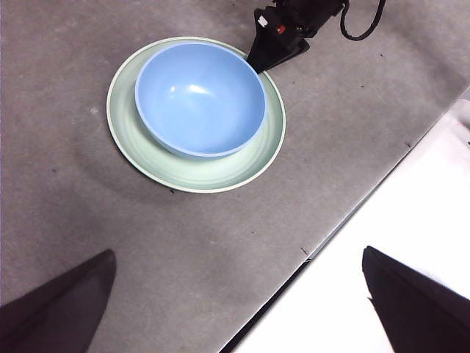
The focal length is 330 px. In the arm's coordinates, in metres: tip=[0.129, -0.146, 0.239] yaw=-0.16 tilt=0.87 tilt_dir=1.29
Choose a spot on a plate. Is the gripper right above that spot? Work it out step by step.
Plate: pixel (192, 174)
Where the gripper would land: (209, 321)
Gap right in the picture ≈ -0.027 m
Gap up in the picture ≈ 0.147 m
Picture right, in the arm's axes = (cos(yaw), sin(yaw)) = (cos(-0.16), sin(-0.16)) = (0.987, -0.159)
Picture up, in the arm's axes = (-sin(yaw), cos(yaw)) = (0.159, 0.987)
Move = gap right × picture right + gap up × picture up = -0.027 × (0.987, -0.159) + 0.147 × (0.159, 0.987) = (-0.003, 0.149) m
Goal = tip + move = (0.129, -0.146) + (-0.003, 0.149) = (0.126, 0.003) m
Length of the move = √((-0.003)² + 0.149²) = 0.149 m
Lined up (within 0.02 m)? 0.149 ≥ 0.02, so no
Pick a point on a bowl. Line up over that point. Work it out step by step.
Bowl: pixel (200, 99)
Where the gripper would land: (209, 321)
Gap right in the picture ≈ -0.025 m
Gap up in the picture ≈ 0.249 m
Picture right, in the arm's axes = (cos(yaw), sin(yaw)) = (cos(-0.16), sin(-0.16)) = (0.987, -0.159)
Picture up, in the arm's axes = (-sin(yaw), cos(yaw)) = (0.159, 0.987)
Move = gap right × picture right + gap up × picture up = -0.025 × (0.987, -0.159) + 0.249 × (0.159, 0.987) = (0.015, 0.250) m
Goal = tip + move = (0.129, -0.146) + (0.015, 0.250) = (0.144, 0.104) m
Length of the move = √(0.015² + 0.250²) = 0.250 m
Lined up to begin with (within 0.02 m)? 0.250 ≥ 0.02, so no
